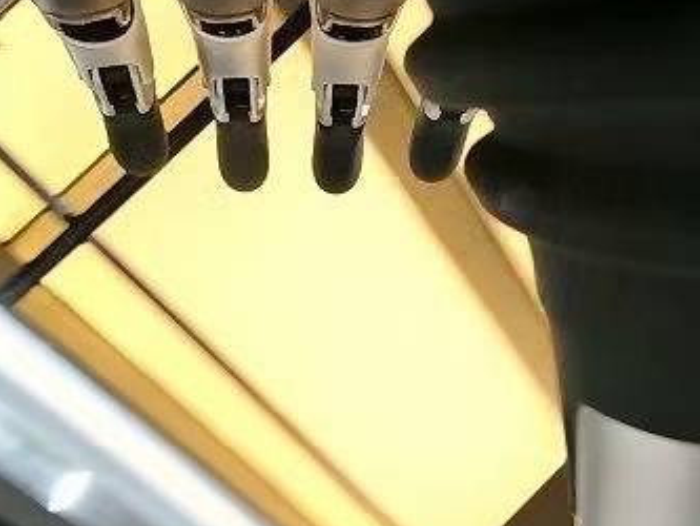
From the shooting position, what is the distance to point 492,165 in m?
0.067

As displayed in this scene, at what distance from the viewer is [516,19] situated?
0.058m

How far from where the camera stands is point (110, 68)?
0.131 metres

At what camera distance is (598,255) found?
0.199 ft

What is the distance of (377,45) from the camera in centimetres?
12.5

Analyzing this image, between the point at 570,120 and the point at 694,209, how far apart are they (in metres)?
0.012

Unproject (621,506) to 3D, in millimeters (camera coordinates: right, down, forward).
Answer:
(27, 25, 69)

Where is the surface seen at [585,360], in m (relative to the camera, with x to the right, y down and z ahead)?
(0.023, 0.010, 0.067)

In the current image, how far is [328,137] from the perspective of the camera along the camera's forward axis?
0.158 meters

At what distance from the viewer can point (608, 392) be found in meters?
0.066

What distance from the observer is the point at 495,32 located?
6.0cm

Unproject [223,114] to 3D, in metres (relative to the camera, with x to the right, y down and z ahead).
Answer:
(-0.030, -0.034, 0.152)

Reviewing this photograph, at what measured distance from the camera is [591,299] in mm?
63

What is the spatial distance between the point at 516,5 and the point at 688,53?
0.54 inches
